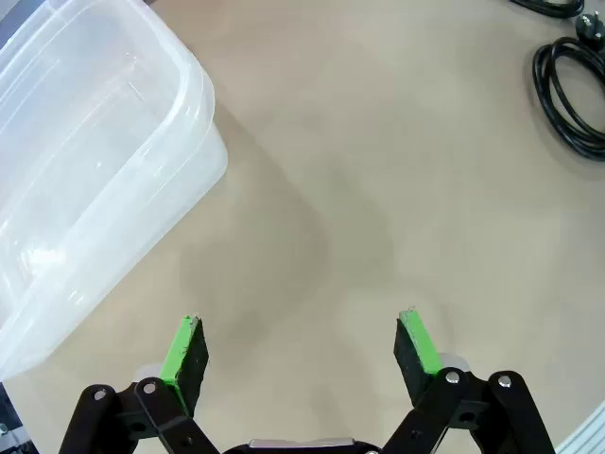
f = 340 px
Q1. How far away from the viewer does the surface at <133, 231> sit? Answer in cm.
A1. 19.1 centimetres

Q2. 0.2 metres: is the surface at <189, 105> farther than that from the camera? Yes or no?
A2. no

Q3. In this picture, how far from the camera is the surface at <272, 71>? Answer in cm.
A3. 26.5 centimetres

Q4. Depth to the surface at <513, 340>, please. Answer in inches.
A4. 8.7 inches

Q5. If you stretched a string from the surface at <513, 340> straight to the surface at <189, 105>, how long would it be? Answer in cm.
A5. 26.9 centimetres

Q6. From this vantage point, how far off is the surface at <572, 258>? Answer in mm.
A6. 220 millimetres

